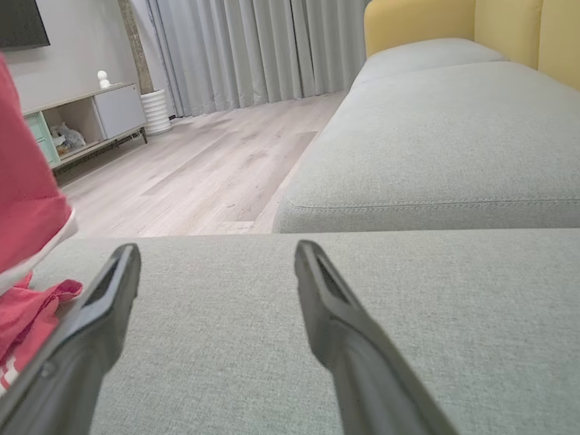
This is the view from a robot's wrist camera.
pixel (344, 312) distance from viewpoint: 0.09 m
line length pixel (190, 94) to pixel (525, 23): 2.96 m
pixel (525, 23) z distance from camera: 1.40 m
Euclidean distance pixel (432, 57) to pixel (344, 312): 1.85 m
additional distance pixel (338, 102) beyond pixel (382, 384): 2.91 m
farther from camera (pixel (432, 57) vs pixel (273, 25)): Pixel (273, 25)
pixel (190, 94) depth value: 3.72 m
